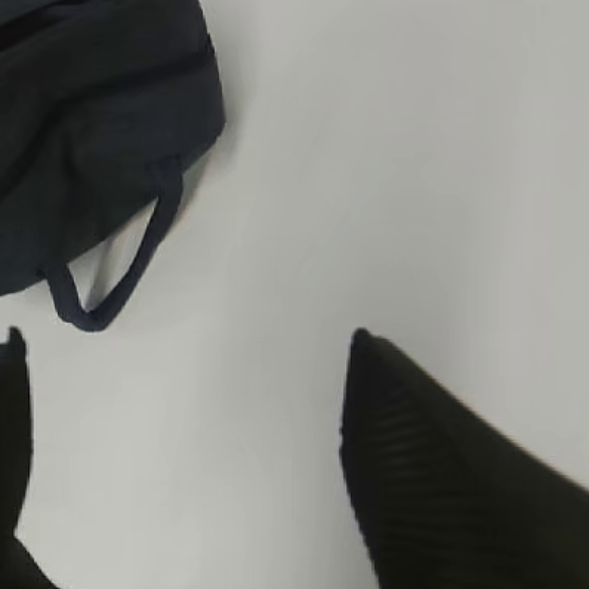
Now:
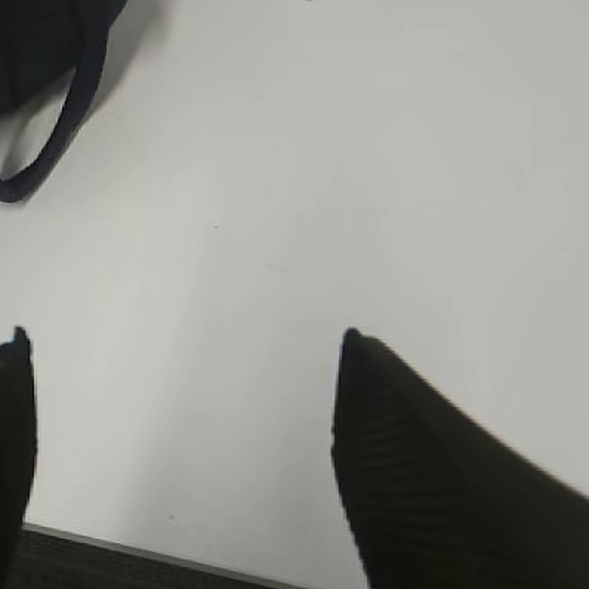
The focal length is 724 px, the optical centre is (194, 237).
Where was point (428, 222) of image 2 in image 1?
[455, 359]
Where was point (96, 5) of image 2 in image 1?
[173, 172]
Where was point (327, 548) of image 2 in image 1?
out of view
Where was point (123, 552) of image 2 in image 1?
out of view
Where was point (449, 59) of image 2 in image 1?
[498, 179]
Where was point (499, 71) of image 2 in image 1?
[545, 194]
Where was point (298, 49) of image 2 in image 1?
[356, 165]
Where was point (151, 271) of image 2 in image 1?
[212, 398]
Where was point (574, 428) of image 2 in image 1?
hidden
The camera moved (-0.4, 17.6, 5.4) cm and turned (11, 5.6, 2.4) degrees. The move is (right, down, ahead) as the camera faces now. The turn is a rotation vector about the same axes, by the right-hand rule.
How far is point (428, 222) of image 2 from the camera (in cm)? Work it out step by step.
Same point in image 1: (455, 359)
Lens distortion: small
With the camera's turn undone = (455, 359) rotated by (-11, -5.6, -2.4) degrees = (396, 492)
Parallax in y = 492 - 222 = 270 px
Pixels from centre = 492 - 237 = 255 px
Depth = (focal length * move down - pixels from centre * move ahead) / parallax = (724 * 17.6 - 255 * 5.4) / 270 = (12742.4 - 1377) / 270 = 11365.4 / 270 = 42.1 cm
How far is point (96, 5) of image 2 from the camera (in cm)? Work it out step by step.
Same point in image 1: (173, 172)
Lens distortion: small
With the camera's turn undone = (173, 172) rotated by (-11, -5.6, -2.4) degrees = (102, 314)
Parallax in y = 314 - 5 = 309 px
Pixels from centre = 314 - 237 = 77 px
Depth = (focal length * move down - pixels from centre * move ahead) / parallax = (724 * 17.6 - 77 * 5.4) / 309 = (12742.4 - 415.8) / 309 = 12326.6 / 309 = 39.9 cm
